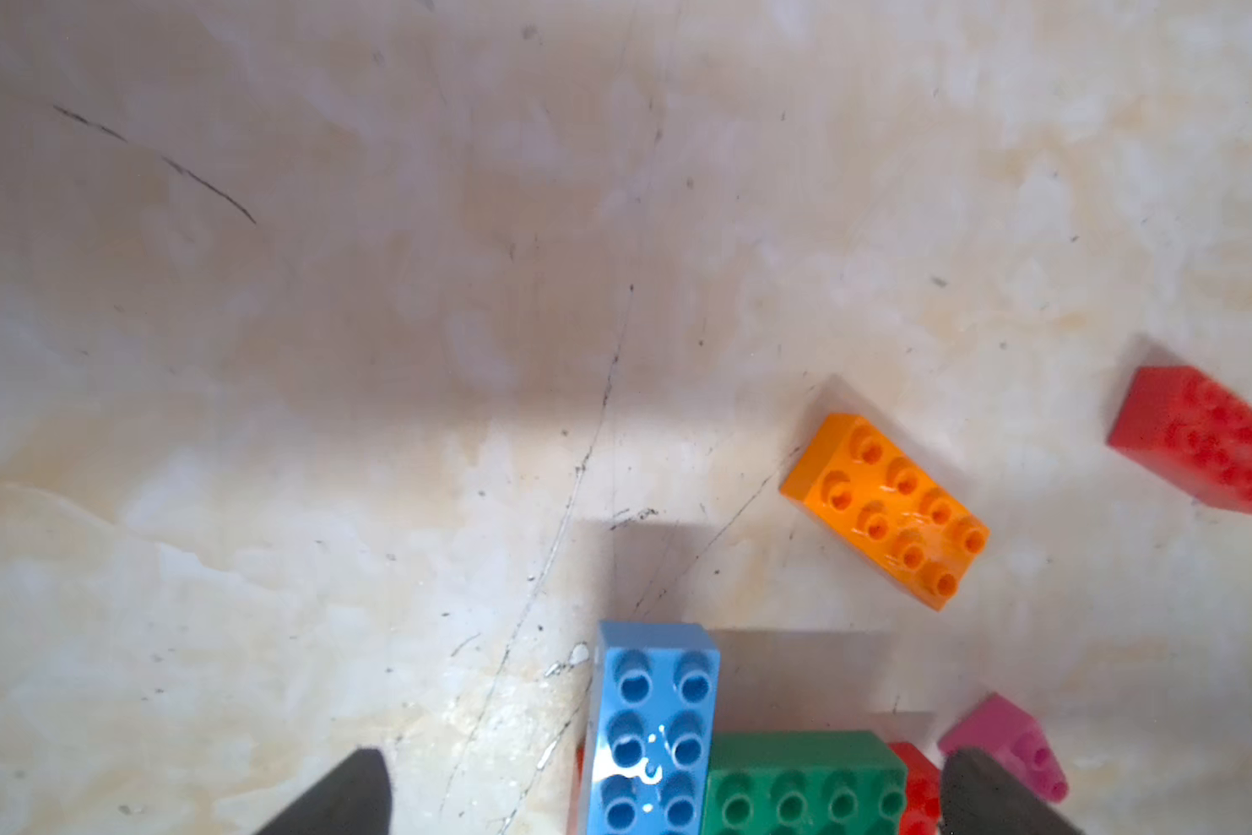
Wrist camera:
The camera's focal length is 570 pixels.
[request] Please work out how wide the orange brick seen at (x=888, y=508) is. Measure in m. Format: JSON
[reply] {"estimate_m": 0.031}
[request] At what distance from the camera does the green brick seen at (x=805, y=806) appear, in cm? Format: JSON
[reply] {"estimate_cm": 16.2}
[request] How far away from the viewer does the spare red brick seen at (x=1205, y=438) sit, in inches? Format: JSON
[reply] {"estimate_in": 8.0}
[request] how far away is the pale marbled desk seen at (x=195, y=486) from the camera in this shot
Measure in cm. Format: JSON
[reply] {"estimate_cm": 15.3}
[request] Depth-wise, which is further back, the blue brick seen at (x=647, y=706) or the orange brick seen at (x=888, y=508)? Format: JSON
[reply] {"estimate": "orange brick"}
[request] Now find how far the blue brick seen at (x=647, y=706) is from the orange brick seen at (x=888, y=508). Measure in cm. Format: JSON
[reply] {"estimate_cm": 9.3}
